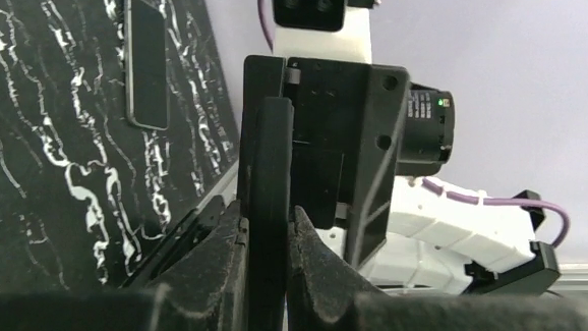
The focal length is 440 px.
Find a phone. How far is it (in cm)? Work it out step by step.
Pixel: (147, 81)
Endpoints: (143, 2), (149, 128)
Size in pixels = sqrt((149 - 143)^2 + (128 - 2)^2) = 126 px
True size ≈ 14.9 cm
Depth = focal length * true size / size in pixels = 440 * 14.9 / 126 = 52.0 cm
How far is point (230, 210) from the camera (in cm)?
13.3
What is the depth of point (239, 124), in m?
0.767
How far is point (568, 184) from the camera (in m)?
0.698
